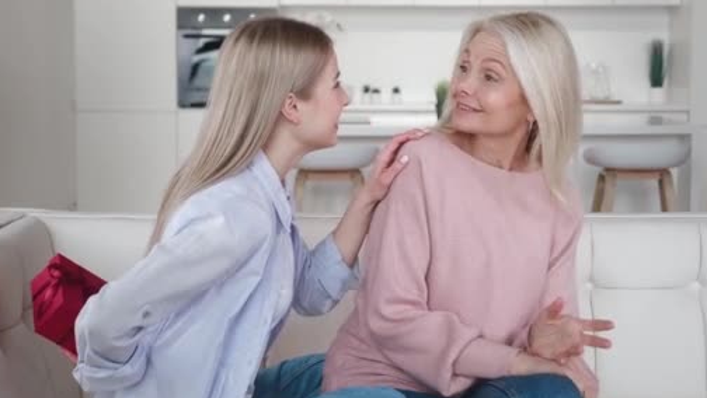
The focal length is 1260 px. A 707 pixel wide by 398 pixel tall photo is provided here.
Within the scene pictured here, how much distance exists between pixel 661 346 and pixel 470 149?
0.68 metres

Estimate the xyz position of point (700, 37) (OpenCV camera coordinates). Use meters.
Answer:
(1.91, -0.89, 6.97)

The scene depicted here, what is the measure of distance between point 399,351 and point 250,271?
0.33 meters

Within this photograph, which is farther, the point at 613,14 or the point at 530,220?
the point at 613,14

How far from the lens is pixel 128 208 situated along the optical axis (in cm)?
713

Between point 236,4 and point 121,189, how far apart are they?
123 cm

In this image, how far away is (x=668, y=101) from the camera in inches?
290

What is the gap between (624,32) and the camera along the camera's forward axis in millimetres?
7527

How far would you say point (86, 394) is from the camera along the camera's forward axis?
96.7 inches

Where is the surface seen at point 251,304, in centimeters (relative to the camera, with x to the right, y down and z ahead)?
(-15, 15, 184)

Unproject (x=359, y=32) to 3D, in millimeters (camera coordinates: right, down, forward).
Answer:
(38, -997, 7567)

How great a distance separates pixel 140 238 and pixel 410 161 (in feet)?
2.25

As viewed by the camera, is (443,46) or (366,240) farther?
(443,46)

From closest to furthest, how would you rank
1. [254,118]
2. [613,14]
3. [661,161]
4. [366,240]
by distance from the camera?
[254,118] → [366,240] → [661,161] → [613,14]

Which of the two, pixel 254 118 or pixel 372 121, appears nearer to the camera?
pixel 254 118

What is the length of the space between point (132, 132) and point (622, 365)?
4914 mm

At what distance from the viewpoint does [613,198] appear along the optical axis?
259 inches

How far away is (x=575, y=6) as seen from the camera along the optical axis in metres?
7.35

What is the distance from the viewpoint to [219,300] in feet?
5.90

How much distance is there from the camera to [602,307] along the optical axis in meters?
2.57

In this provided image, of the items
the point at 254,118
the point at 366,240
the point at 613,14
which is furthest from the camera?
the point at 613,14

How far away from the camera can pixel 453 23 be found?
759 centimetres

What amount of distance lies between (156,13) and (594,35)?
8.47ft
